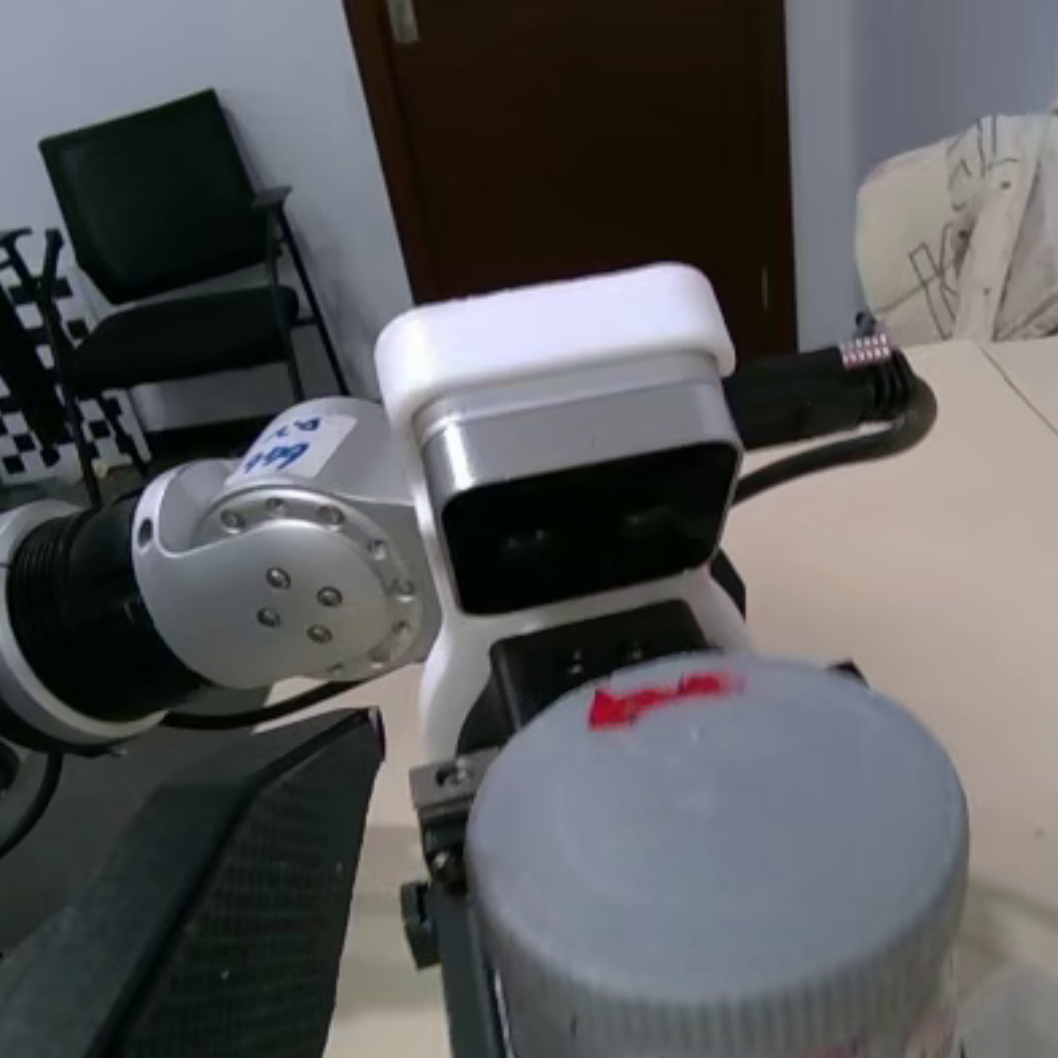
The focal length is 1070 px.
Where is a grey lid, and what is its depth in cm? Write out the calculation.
Pixel: (720, 846)
Endpoints: (469, 857), (965, 857)
Size in the image = 965 − 469 = 496 px
Real size ≈ 4.2 cm
Distance = focal length × real size ÷ size in the image = 1070 × 4.2 ÷ 496 = 9.1 cm
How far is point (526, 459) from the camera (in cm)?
13.1
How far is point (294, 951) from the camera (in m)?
0.079
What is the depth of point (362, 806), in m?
0.091
